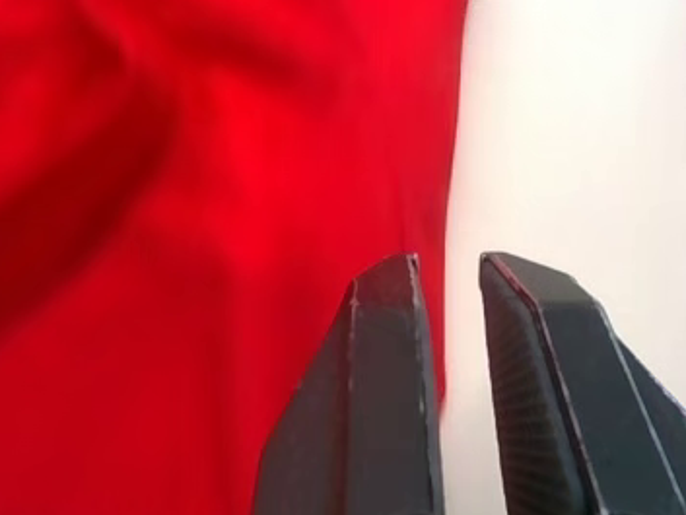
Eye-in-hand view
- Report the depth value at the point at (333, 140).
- The point at (333, 140) sits about 0.142 m away.
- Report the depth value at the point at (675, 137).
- The point at (675, 137) sits about 0.160 m away.
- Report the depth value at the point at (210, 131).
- The point at (210, 131) sits about 0.142 m away.
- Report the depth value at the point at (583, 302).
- The point at (583, 302) sits about 0.076 m away.
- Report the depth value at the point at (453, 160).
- The point at (453, 160) sits about 0.148 m away.
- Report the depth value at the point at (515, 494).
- The point at (515, 494) sits about 0.076 m away.
